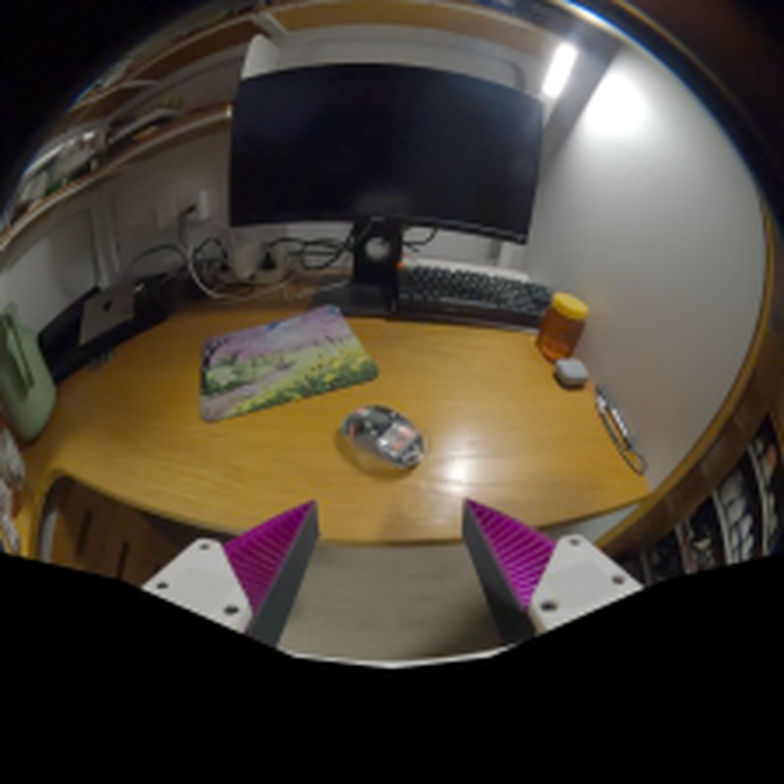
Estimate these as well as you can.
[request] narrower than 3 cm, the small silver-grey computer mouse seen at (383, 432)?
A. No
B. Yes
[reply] A
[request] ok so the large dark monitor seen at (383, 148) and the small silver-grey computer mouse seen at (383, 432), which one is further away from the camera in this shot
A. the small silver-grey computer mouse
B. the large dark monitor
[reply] B
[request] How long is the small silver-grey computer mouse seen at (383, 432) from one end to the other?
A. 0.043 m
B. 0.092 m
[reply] B
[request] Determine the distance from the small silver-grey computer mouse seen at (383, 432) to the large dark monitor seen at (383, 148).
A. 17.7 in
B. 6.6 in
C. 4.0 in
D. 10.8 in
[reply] A
